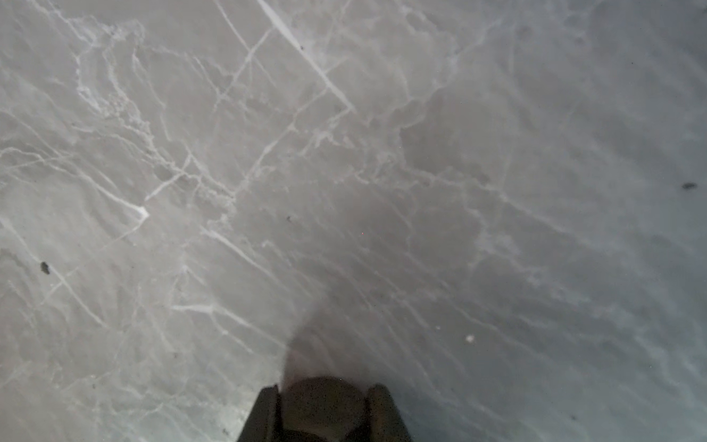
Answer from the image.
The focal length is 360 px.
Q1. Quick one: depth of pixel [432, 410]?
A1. 10.0 cm.

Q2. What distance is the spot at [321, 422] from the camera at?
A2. 8.9 cm.

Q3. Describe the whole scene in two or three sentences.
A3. The camera looks at a grey, marble-patterned surface with a few small dark specks and a pale speck scattered on it. Dark gripper parts show at the bottom edge, and a shadow falls on the surface near them. The surface looks otherwise bare.

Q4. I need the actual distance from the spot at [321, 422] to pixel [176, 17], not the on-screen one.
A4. 11.3 cm.

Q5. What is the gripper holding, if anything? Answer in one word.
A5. Nothing

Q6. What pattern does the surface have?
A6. It has a marble-like pattern of thin, pale veins running across grey.

